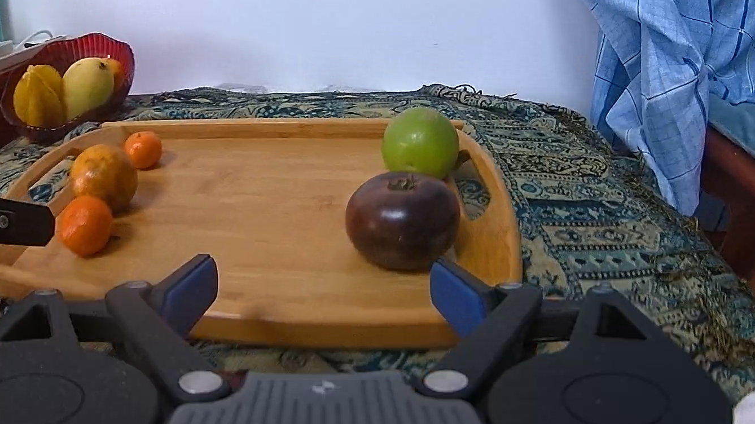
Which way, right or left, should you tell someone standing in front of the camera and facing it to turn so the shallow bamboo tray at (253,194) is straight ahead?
Right.
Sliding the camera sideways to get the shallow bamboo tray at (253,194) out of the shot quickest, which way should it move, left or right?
Right.
